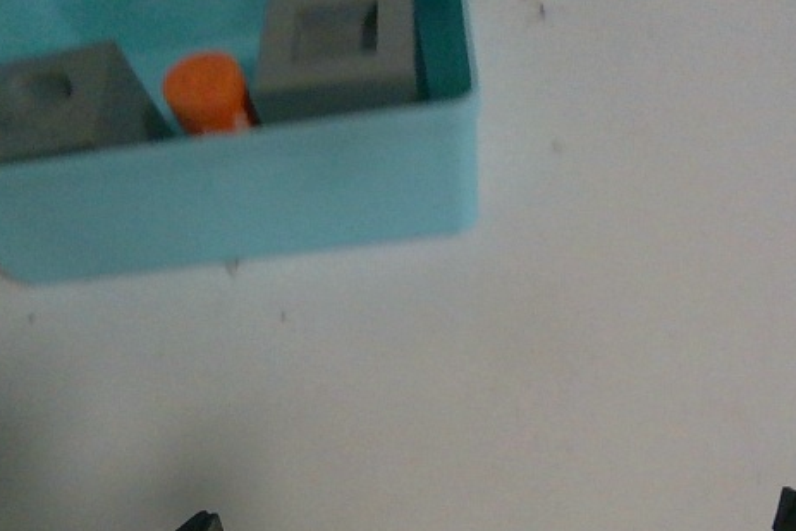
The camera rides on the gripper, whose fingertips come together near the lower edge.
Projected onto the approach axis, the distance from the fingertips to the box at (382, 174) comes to 276 millimetres.
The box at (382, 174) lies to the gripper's left.
